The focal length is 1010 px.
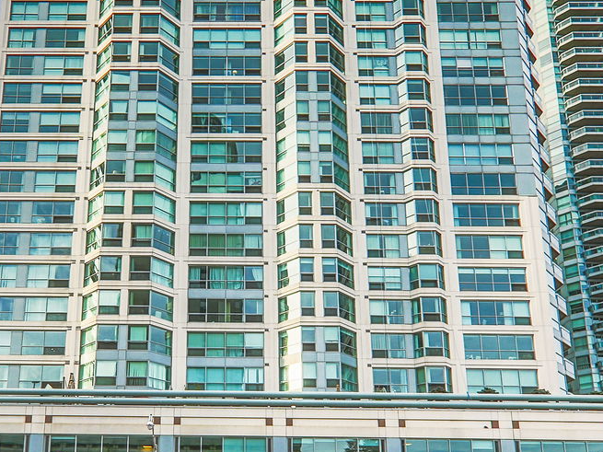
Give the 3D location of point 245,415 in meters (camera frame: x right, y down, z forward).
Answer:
(-3.78, 12.32, 66.94)

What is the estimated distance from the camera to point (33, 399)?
65.6 m

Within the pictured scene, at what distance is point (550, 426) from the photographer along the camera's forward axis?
224 feet

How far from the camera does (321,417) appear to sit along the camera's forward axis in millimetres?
67194

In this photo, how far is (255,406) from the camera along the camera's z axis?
6739 centimetres

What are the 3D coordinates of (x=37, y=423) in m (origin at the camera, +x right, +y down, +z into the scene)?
(-17.07, 12.67, 64.86)

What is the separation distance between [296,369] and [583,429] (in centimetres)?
2246

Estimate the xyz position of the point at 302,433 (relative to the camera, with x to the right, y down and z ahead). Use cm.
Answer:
(-7, 1338, 6705)

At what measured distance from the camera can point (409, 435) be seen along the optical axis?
67277 millimetres

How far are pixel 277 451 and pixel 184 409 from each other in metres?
6.59

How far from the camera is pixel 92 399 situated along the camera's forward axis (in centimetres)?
6692

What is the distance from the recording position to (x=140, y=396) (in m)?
67.4

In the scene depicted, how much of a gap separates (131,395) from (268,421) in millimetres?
9225

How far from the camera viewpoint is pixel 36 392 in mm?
65686

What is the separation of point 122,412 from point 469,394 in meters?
27.9

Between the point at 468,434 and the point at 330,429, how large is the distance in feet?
28.8

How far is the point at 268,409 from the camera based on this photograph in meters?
67.4
